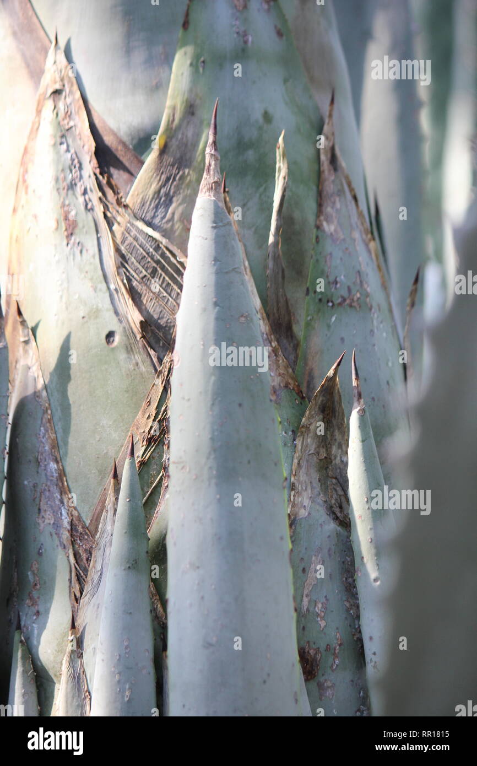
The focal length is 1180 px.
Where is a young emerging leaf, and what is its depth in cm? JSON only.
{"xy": [227, 491], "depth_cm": 43.5}
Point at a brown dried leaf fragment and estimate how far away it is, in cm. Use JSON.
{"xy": [278, 268], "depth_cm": 54.7}
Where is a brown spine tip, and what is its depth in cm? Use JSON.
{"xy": [212, 165], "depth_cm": 47.6}
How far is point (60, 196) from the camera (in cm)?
56.3
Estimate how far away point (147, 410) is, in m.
0.53
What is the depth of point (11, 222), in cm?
59.2
